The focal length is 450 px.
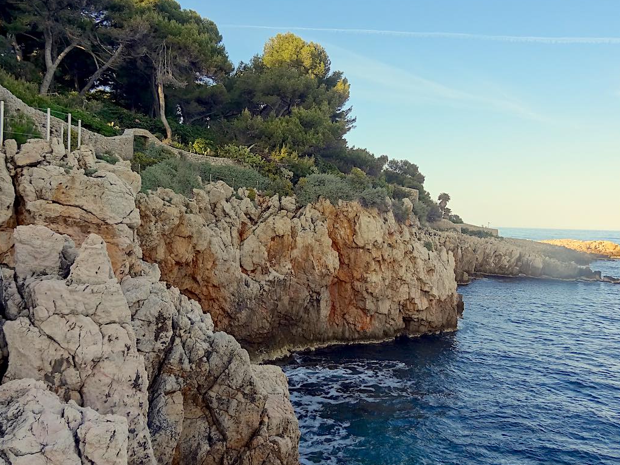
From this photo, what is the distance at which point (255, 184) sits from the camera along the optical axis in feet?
110

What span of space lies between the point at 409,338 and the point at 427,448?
13607mm

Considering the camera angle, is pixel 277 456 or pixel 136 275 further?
pixel 136 275

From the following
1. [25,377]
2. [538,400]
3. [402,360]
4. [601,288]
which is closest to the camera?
[25,377]

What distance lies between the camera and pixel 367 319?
3023 centimetres

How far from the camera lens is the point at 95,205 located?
14916 millimetres

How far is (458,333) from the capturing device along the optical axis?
1280 inches

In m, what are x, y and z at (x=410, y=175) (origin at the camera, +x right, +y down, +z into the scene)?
(16.07, -9.03, 70.94)

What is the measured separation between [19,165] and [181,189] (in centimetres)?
1267

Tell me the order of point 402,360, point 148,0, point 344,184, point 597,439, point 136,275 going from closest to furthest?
point 136,275
point 597,439
point 402,360
point 344,184
point 148,0

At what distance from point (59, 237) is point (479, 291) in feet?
152

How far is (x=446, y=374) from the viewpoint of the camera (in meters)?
24.8

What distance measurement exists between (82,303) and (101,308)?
13.7 inches

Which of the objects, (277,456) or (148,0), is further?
(148,0)

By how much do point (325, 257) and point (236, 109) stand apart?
2861 cm

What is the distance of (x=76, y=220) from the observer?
14.7m

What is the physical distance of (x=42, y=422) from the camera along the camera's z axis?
23.3 feet

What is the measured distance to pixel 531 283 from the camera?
56.4 metres

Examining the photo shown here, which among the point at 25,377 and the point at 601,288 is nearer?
the point at 25,377

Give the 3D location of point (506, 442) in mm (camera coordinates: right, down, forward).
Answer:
(7919, 8448, 17907)

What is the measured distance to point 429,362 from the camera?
26.5 metres

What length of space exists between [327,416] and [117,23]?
3801 centimetres

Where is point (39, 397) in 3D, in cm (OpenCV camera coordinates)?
(-436, 267, 767)
